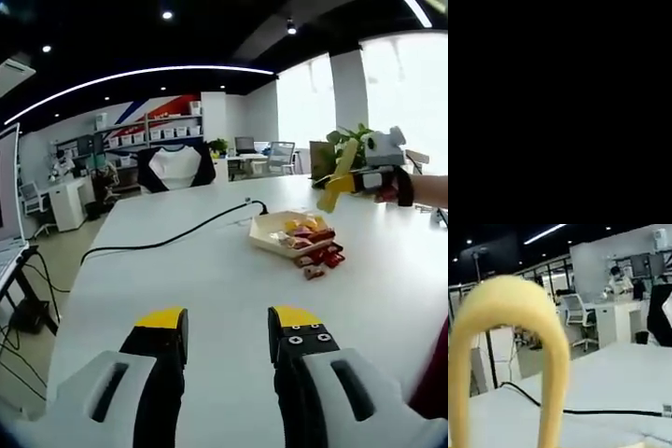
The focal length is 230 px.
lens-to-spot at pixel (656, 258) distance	3.47 metres
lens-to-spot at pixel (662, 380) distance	0.56 metres
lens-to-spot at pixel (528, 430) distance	0.40 metres
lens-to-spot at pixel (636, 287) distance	4.45 metres
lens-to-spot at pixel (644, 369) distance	0.66 metres
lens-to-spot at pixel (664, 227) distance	4.29 metres
